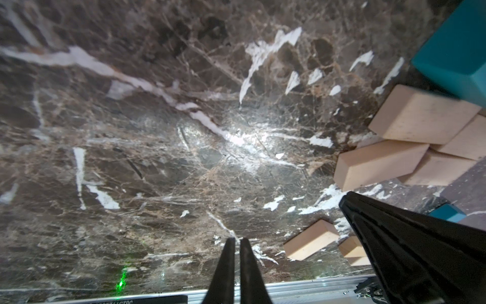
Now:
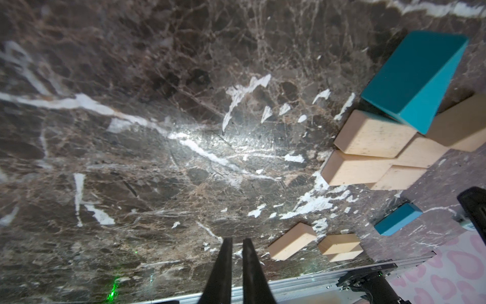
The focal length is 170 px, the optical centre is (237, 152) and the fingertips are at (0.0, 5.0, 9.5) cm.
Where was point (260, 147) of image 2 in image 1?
[282, 125]
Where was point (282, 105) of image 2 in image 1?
[313, 71]
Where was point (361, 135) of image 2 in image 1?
[406, 115]
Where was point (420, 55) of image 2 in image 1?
out of view
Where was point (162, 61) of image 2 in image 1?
[169, 5]
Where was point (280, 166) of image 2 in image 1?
[304, 151]
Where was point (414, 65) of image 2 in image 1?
out of view
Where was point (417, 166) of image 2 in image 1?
[466, 156]
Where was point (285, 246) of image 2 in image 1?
[303, 245]
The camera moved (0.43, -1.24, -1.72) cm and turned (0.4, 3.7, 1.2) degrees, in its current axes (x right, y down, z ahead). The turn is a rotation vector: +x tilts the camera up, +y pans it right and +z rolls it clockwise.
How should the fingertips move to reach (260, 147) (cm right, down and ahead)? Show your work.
Same point in image 1: (282, 125)
Lens distortion: small
With the camera's turn undone = (282, 125) rotated by (-0.4, -3.7, -1.2) degrees = (270, 126)
Parallax in y = 126 - 147 = -21 px
Pixels from centre = 126 - 152 = -26 px
Depth = (focal length × move down - pixels from centre × move ahead) / parallax = (170 × (-1.24) - (-26) × (-1.72)) / (-21) = (-210.8 - 44.72) / (-21) = -255.52 / (-21) = 12.2 cm
Right of the camera = (x - centre x) × depth / focal length = (260 - 237) × 12.2 / 170 = 1.7 cm
Down from the camera = (y - centre y) × depth / focal length = (147 - 152) × 12.2 / 170 = -0.4 cm
Offset = (right, down, depth) - fingertips = (1.7, -0.4, 12.2) - (0.0, 5.0, 9.5) = (1.7, -5.4, 2.7) cm
Would the fingertips close on that exact spot? no
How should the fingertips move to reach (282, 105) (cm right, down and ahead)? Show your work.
Same point in image 1: (313, 71)
Lens distortion: small
With the camera's turn undone = (313, 71) rotated by (-0.4, -3.7, -1.2) degrees = (298, 73)
Parallax in y = 73 - 105 = -32 px
Pixels from centre = 73 - 152 = -79 px
Depth = (focal length × move down - pixels from centre × move ahead) / parallax = (170 × (-1.24) - (-79) × (-1.72)) / (-32) = (-210.8 - 135.88) / (-32) = -346.68 / (-32) = 10.8 cm
Right of the camera ≈ 2.9 cm
Down from the camera ≈ -2.8 cm
Offset = (right, down, depth) - fingertips = (2.9, -2.8, 10.8) - (0.0, 5.0, 9.5) = (2.9, -7.8, 1.3) cm
Would the fingertips close on that exact spot? no
